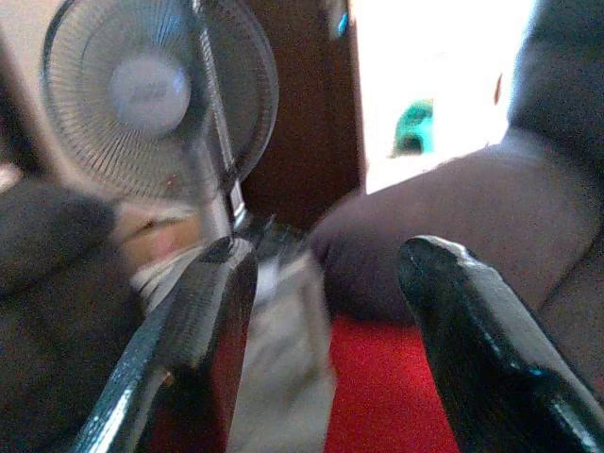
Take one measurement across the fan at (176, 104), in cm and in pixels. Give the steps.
True size: about 34.6 cm
Opposite edges: (45, 104), (276, 104)
Apparent size = 276 - 45 = 231 px
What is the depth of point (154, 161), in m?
0.58
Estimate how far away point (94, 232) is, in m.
0.81
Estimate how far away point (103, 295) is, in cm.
84.6
